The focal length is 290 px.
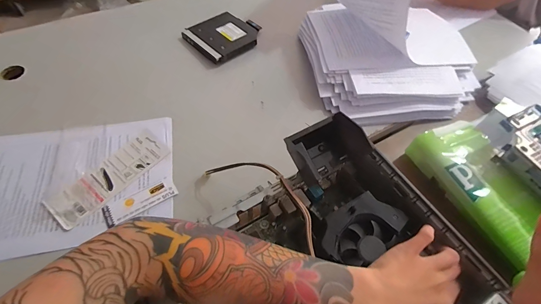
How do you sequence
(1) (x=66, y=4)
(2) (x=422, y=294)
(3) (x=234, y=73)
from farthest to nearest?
(1) (x=66, y=4)
(3) (x=234, y=73)
(2) (x=422, y=294)

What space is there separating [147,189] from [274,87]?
307 mm

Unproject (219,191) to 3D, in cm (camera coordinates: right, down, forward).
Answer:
(-8.0, 6.2, 46.4)

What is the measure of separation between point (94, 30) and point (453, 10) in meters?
0.915

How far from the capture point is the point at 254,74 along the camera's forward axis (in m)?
0.609

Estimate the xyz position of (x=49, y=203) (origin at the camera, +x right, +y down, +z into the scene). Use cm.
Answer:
(-33.3, 7.8, 44.1)

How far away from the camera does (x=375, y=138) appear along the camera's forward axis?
0.542 meters

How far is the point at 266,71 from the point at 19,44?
0.524 m

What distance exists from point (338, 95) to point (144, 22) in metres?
0.508

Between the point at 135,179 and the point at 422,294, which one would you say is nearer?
the point at 422,294

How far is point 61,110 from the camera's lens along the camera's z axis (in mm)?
681

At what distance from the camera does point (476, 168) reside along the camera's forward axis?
0.443 metres

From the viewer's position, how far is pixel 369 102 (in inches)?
20.91

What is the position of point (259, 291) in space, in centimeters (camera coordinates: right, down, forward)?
(-1.0, 12.6, 26.5)

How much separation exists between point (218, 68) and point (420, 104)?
15.73 inches

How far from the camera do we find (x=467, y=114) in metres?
0.591

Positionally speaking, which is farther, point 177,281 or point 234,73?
point 234,73

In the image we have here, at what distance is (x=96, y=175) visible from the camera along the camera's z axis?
47.3cm

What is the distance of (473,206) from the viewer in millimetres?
413

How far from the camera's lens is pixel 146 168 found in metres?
0.482

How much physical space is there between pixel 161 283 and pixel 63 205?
28.4 centimetres

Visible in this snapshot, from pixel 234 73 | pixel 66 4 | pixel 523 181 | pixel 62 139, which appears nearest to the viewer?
pixel 523 181
